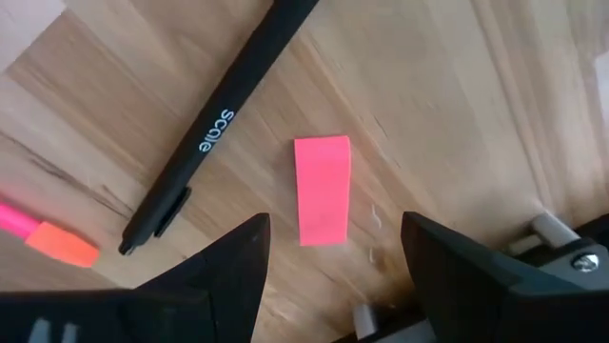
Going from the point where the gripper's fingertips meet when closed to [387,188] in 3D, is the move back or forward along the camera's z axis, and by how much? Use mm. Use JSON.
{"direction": "forward", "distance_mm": 26}

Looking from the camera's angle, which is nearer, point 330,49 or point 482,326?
point 482,326

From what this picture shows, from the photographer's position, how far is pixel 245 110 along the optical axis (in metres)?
0.111

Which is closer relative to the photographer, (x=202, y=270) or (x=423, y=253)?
(x=202, y=270)

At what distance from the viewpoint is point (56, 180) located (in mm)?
118

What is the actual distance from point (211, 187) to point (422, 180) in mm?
90

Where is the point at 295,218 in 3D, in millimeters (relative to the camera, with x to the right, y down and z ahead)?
(-7, 21, 140)

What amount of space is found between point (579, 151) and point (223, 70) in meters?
0.152

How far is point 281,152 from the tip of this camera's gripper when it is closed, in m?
0.036

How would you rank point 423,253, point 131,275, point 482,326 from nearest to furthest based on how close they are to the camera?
point 482,326 < point 423,253 < point 131,275

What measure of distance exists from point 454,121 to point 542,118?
3.7 centimetres

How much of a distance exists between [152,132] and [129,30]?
3.4 cm

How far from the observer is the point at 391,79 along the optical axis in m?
0.110

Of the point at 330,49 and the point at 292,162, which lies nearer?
the point at 330,49

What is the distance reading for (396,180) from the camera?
0.133m

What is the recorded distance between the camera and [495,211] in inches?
5.84

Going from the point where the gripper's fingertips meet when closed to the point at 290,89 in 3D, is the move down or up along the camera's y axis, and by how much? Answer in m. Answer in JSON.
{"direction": "up", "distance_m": 0.048}

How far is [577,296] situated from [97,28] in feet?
0.424

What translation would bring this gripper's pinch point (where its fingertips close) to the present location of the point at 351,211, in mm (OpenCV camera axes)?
(8, 0, 31)

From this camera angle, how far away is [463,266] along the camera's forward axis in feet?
0.230

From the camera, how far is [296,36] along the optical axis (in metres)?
0.099

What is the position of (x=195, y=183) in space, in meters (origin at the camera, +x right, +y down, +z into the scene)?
(-0.046, 0.005, 0.125)

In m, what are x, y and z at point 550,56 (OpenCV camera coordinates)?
(0.087, -0.042, 0.110)

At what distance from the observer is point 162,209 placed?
0.394ft

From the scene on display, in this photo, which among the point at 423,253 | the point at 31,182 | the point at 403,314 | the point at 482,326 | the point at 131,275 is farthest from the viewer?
the point at 403,314

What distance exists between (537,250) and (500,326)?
0.121 meters

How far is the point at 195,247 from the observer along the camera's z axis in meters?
0.143
